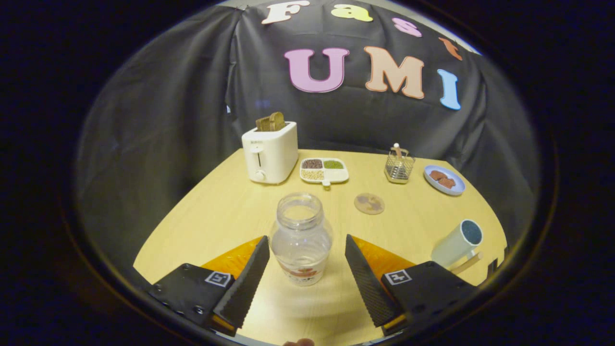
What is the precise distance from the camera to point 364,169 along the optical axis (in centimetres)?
52.5

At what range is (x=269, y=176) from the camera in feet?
1.392

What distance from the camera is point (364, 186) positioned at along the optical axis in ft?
1.443

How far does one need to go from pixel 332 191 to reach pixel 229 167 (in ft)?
1.263

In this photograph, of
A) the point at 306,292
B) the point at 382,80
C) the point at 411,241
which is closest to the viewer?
the point at 306,292

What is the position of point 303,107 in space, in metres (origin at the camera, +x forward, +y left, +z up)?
(0.666, 0.035, 0.379)

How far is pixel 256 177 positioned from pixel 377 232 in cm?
35.1

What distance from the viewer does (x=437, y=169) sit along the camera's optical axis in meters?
0.526

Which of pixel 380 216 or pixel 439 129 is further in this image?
pixel 439 129

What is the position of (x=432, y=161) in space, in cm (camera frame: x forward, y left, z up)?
(64.3, -63.4, 10.6)

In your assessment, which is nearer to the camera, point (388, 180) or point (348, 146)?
point (388, 180)

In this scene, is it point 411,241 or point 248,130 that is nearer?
point 411,241

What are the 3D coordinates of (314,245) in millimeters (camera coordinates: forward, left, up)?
(131, -3, -69)

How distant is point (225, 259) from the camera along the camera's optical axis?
0.294 ft

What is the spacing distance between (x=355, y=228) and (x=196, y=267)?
302mm

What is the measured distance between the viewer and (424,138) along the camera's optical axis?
68.1cm

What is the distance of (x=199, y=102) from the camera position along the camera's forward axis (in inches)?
18.14

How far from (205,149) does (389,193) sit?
0.745 m

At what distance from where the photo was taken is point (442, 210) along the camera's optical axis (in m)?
0.339

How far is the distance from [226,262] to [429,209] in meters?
0.474

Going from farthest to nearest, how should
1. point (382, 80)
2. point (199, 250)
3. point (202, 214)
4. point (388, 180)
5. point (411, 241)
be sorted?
point (382, 80), point (388, 180), point (202, 214), point (411, 241), point (199, 250)

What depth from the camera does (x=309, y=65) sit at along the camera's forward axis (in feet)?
1.781

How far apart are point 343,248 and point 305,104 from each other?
2.219 ft
